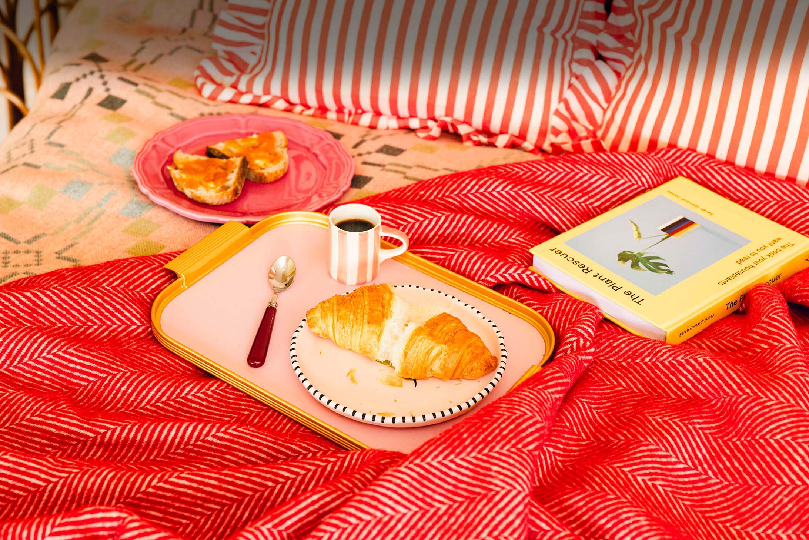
A ruler laid along the croissant would read about 0.17 m.
Edge to edge, the striped ceramic mug spans 0.07 m.
End to end, the pink ceramic plate near (255, 200) spans about 0.27 m.
The physical length of the white plate with black stripes near (375, 379) comes to roughly 0.18 m.
The real-world distance between the striped ceramic mug near (358, 244) and the metal spoon near (265, 327) is approximately 0.12 m.
Of the pink serving tray near (243, 296) and the pink ceramic plate near (255, 200), the shallower in depth is the pink serving tray.
